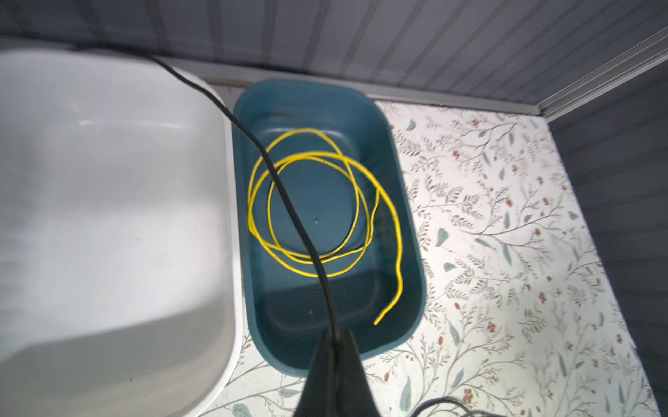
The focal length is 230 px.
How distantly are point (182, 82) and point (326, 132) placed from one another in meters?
0.15

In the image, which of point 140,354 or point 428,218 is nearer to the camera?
point 140,354

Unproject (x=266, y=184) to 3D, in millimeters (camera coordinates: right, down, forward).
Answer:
(-75, -26, 258)

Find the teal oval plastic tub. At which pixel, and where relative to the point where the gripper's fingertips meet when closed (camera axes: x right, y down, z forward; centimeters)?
[317, 105], offset (-1.8, -15.8, 16.5)

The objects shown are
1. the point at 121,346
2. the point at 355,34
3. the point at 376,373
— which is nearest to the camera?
the point at 121,346

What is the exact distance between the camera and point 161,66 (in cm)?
20.0

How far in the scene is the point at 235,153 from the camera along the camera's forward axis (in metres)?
0.19

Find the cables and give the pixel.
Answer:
[291,212]

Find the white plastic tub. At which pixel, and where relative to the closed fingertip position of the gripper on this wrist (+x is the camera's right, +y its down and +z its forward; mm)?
(108, 181), offset (-201, -74, 115)

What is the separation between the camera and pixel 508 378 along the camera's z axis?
315mm

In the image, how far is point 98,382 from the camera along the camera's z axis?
178 mm

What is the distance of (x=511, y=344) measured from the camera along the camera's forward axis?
0.33 m

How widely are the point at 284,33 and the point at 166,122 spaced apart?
6.52 inches

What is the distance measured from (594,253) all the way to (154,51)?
0.79 meters

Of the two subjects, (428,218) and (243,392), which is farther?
(428,218)

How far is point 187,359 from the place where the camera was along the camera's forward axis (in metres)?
0.20

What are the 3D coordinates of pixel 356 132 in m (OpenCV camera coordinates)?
(0.028, -0.091, 0.299)

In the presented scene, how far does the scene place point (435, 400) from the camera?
0.27 m

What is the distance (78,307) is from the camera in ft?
0.60

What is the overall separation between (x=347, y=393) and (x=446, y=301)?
0.970ft
